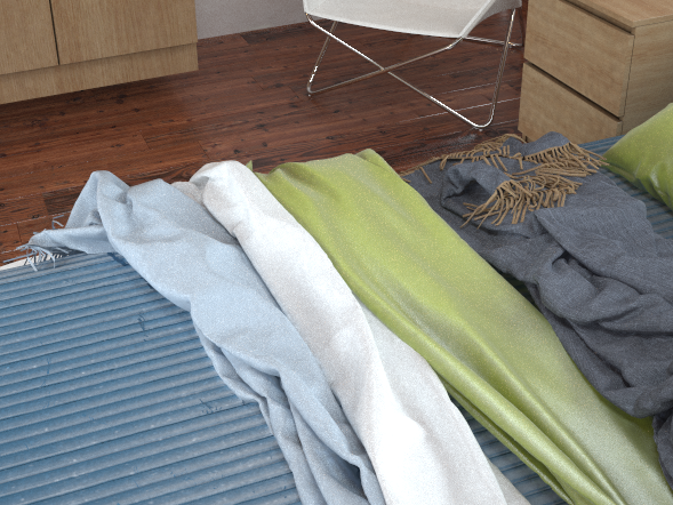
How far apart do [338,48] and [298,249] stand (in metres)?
1.96

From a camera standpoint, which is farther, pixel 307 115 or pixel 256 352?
pixel 307 115

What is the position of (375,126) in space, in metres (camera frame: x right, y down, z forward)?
(0.12, -0.39, 3.07)

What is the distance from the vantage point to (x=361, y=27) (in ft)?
12.4

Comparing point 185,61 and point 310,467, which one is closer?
point 310,467

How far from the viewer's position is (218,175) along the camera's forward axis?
2.01 m

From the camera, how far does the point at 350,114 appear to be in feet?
10.3

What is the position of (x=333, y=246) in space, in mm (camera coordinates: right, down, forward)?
(-7, -13, 1793)

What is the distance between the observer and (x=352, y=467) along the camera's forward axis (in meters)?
1.47

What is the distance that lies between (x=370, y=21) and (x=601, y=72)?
2.44 feet

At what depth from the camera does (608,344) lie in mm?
1550

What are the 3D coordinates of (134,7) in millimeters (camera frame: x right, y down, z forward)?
(-612, -740, 2929)

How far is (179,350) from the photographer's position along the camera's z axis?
1694mm

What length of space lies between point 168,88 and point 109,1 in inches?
19.2

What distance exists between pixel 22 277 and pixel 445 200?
2.78 ft

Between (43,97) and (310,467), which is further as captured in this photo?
(43,97)

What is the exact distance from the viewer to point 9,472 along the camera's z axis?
4.79 feet

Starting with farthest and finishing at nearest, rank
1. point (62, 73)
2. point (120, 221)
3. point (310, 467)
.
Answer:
point (62, 73) > point (120, 221) > point (310, 467)

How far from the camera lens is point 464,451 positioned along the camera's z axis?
142 cm

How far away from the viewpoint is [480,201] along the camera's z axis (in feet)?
6.63

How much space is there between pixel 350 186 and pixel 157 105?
144cm

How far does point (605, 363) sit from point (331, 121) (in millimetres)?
1705

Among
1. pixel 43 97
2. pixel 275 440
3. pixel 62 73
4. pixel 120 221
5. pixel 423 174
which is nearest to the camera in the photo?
pixel 275 440
